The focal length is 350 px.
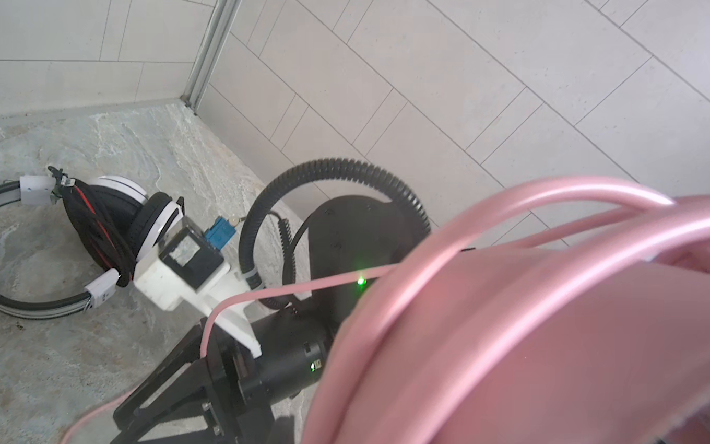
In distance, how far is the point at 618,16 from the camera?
59.5cm

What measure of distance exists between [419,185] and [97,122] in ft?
2.029

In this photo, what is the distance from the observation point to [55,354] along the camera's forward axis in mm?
317

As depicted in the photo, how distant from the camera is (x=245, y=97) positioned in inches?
31.14

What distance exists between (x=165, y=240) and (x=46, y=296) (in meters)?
0.286

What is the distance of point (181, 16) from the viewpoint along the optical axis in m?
0.652

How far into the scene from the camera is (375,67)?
0.699 m

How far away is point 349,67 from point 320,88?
0.071 m

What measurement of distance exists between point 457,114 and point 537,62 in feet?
0.443

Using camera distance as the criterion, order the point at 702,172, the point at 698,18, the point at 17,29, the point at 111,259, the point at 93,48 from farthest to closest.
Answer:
the point at 702,172 → the point at 698,18 → the point at 93,48 → the point at 17,29 → the point at 111,259

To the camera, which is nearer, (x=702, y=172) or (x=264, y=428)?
(x=264, y=428)

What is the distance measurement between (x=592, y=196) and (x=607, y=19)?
65.6 centimetres

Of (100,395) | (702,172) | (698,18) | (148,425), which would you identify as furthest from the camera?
(702,172)

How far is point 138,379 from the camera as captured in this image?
14.04 inches

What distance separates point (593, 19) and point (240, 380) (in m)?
0.686

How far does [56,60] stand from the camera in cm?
48.6

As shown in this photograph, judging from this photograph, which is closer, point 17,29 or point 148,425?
point 148,425

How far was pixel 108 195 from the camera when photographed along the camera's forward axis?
0.377 metres

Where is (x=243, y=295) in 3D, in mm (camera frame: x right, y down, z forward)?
(-72, 44, 213)

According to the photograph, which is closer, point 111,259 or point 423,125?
point 111,259

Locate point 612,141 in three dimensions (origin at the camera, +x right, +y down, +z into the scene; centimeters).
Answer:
(40.3, -12.0, 64.8)

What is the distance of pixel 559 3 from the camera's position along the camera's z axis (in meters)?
0.604

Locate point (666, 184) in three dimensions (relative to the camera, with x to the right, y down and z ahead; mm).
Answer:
(480, -54, 650)
